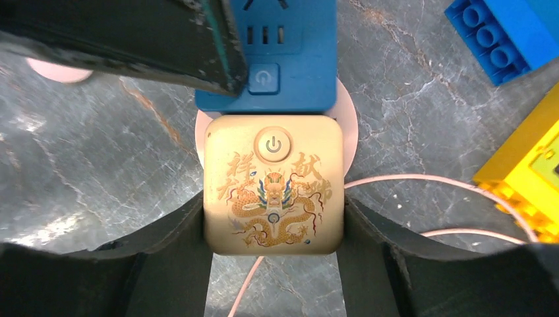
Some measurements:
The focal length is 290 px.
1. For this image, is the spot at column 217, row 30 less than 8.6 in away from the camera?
yes
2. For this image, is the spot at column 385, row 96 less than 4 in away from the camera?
no
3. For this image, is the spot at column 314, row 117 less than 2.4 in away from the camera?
no
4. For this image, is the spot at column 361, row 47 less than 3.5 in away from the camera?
no
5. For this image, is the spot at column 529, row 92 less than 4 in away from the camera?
no
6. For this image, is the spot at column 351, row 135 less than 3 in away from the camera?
no
